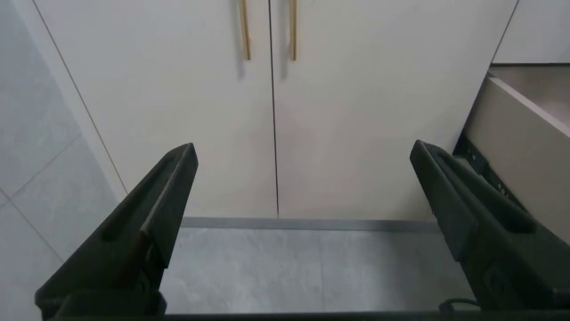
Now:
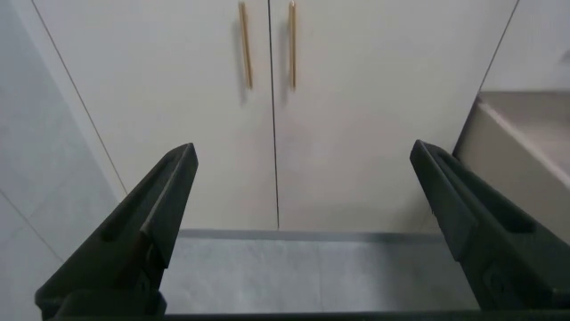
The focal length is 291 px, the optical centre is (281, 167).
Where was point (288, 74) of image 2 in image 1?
[288, 46]
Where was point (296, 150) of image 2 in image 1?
[296, 130]
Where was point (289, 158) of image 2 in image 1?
[290, 139]
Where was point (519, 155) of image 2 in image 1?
[535, 128]
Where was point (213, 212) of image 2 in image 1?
[210, 198]
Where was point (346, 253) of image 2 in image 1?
[348, 243]
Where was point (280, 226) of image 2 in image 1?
[280, 213]
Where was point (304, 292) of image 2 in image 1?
[304, 281]
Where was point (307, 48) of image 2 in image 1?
[309, 17]
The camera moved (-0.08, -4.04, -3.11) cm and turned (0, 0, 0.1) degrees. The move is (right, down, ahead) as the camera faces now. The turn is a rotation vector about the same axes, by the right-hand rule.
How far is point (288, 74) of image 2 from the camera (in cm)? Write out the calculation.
Same point in image 1: (288, 46)
Lens distortion: small
With the camera's turn undone = (288, 46) rotated by (0, 0, -0.1) degrees = (288, 46)
Disparity in y = 46 - 74 = -28 px
Pixels from centre = 46 - 167 = -121 px
Depth = (focal length * move down - pixels from centre * move ahead) / disparity = (291 * (-4.04) - (-121) * (-3.11)) / (-28) = (-1175.64 - 376.31) / (-28) = -1551.95 / (-28) = 55.4 cm
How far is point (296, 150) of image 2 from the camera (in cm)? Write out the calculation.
Same point in image 1: (296, 130)
Lens distortion: small
With the camera's turn undone = (296, 130) rotated by (0, 0, -0.1) degrees = (296, 130)
Disparity in y = 130 - 150 = -20 px
Pixels from centre = 130 - 167 = -37 px
Depth = (focal length * move down - pixels from centre * move ahead) / disparity = (291 * (-4.04) - (-37) * (-3.11)) / (-20) = (-1175.64 - 115.07) / (-20) = -1290.71 / (-20) = 64.5 cm
